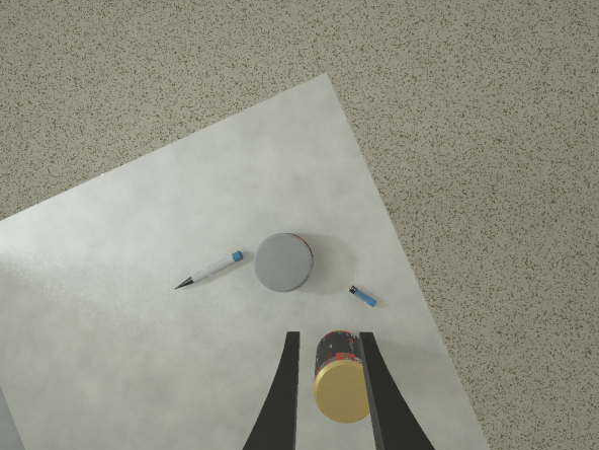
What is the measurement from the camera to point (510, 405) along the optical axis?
3.798ft

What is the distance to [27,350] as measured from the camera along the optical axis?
1.614 ft

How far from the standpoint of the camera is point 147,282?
1.565ft

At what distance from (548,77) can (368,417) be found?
143.7 centimetres

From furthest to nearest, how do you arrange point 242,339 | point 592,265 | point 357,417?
point 592,265 > point 242,339 > point 357,417

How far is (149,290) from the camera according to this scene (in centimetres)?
47.6

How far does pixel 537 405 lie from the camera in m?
1.149

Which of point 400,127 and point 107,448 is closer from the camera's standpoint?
point 107,448

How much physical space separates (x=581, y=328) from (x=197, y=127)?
5.743 ft

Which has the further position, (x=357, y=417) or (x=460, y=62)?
(x=460, y=62)

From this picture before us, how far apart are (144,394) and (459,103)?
54.00 inches

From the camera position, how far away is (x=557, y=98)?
1162 millimetres

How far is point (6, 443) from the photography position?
47.2cm

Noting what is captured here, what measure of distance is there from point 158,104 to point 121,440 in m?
1.229

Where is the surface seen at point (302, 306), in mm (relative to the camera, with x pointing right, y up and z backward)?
(4, -125, -456)

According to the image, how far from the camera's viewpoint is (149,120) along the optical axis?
51.32 inches

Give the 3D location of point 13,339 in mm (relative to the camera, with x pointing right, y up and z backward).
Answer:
(-463, -185, -494)
